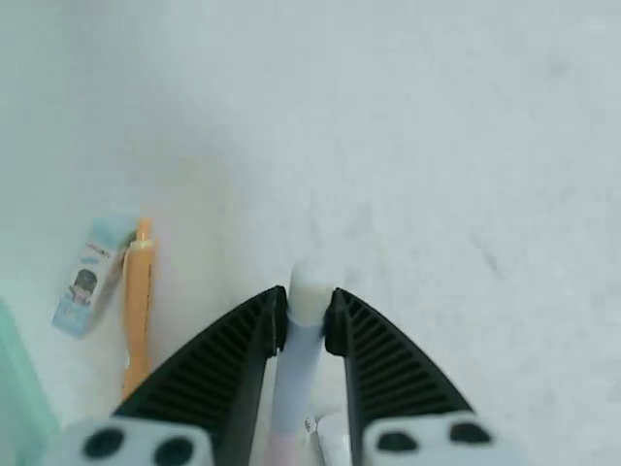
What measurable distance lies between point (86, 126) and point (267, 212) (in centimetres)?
8.9

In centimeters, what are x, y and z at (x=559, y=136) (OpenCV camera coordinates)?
(9.5, -3.8, 17.4)

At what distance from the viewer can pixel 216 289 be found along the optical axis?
0.678ft

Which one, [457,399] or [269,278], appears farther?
[269,278]

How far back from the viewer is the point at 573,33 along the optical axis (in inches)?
6.41

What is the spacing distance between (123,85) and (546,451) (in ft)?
0.846

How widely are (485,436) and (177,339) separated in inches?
6.81

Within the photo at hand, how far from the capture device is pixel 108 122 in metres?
0.194

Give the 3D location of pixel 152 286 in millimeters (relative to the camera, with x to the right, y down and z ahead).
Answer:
(-80, 26, 211)

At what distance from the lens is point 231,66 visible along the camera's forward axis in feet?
0.593

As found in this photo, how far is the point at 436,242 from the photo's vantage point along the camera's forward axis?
0.626ft

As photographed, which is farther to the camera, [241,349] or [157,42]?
[157,42]

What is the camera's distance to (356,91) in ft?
0.581

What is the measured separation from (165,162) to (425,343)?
0.144 metres

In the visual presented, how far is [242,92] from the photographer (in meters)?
0.183

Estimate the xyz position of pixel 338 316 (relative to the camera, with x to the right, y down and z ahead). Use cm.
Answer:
(0.5, 2.3, 12.0)

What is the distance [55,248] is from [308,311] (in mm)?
150

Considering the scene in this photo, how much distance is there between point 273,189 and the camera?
0.630 ft

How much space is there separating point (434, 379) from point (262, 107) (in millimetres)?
133

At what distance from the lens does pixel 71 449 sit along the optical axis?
0.071m
